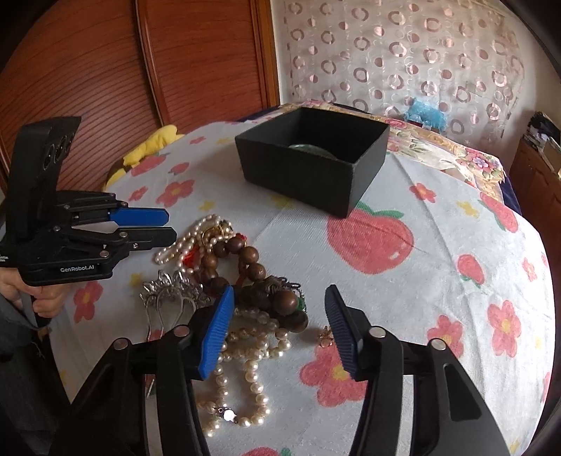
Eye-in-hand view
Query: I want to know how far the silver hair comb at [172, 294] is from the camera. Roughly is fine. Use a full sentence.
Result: The z-distance from the camera to the silver hair comb at [172, 294] is 15 centimetres.
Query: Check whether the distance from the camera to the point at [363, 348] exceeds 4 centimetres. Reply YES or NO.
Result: YES
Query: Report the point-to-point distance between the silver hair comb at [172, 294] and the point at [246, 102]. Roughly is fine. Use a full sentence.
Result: A string stretched from the silver hair comb at [172, 294] to the point at [246, 102] would measure 126 centimetres.
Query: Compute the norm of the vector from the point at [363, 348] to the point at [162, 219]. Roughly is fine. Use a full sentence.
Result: The 3D distance between the point at [363, 348] and the point at [162, 219] comes to 20 centimetres.
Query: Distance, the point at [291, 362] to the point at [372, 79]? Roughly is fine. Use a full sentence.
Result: The distance of the point at [291, 362] from the point at [372, 79] is about 212 centimetres.
